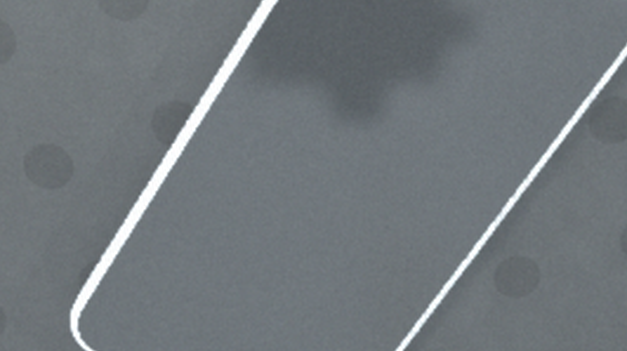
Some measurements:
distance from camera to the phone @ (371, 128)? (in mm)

Approx. 213 millimetres

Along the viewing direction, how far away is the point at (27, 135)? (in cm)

Approx. 22.3 centimetres

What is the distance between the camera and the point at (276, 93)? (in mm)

Approx. 210 millimetres

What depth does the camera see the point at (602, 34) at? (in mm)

Approx. 204 millimetres

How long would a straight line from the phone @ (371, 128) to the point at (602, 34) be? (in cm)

Approx. 5.5 centimetres

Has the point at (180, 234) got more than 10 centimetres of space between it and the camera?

Yep

